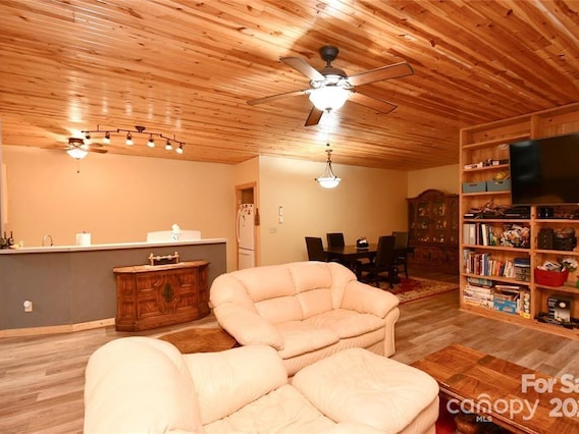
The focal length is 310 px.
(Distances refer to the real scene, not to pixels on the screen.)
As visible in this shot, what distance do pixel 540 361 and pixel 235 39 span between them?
393 cm

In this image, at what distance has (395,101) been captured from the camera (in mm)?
3279

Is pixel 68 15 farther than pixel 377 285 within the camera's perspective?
No

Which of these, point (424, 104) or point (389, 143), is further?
point (389, 143)

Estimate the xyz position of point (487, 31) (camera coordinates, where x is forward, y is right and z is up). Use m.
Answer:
(2.06, 1.37, 1.28)

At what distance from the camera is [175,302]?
13.8 feet

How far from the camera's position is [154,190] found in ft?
20.6

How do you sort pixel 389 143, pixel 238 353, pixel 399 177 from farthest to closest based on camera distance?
pixel 399 177 → pixel 389 143 → pixel 238 353

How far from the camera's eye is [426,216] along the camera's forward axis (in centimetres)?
768

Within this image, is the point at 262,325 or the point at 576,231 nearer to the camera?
the point at 262,325

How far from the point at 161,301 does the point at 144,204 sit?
2756mm

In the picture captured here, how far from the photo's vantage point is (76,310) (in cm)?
408

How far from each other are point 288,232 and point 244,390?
4731 mm

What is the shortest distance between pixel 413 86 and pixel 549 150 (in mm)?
1947

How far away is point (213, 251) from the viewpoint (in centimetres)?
488

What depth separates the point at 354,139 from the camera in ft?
16.3

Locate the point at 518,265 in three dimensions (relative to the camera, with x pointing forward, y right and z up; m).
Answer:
(3.89, 2.98, -0.63)

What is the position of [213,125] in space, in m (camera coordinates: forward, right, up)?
(4.17, -1.01, 1.23)

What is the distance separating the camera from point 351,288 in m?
3.31

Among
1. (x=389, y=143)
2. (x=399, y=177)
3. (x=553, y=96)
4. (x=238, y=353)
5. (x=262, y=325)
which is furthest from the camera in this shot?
(x=399, y=177)

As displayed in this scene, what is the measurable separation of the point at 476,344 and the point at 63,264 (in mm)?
5045

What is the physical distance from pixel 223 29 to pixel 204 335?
2.23m

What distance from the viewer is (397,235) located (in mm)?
6688
